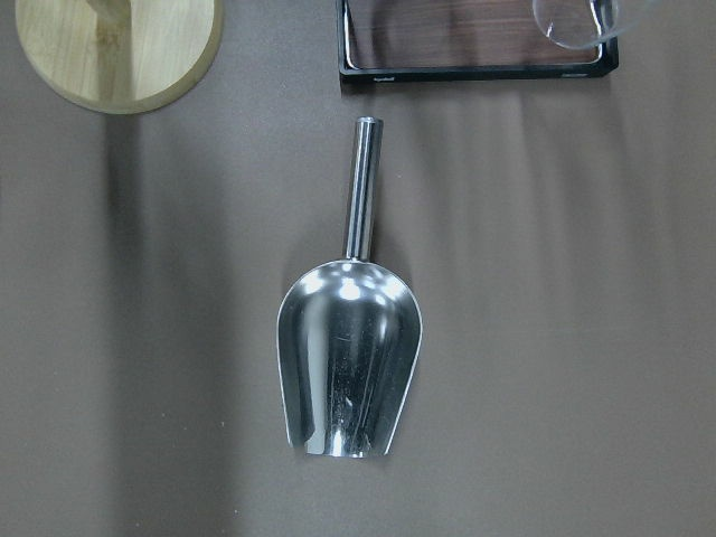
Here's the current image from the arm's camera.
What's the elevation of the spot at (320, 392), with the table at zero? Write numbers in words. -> two centimetres
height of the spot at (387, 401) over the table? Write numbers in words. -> two centimetres
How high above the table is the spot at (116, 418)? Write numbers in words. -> zero centimetres
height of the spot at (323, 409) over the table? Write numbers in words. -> two centimetres
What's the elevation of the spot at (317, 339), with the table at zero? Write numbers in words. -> three centimetres
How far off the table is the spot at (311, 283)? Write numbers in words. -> four centimetres
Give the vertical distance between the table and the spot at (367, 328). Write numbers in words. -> three centimetres
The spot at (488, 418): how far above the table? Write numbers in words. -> zero centimetres
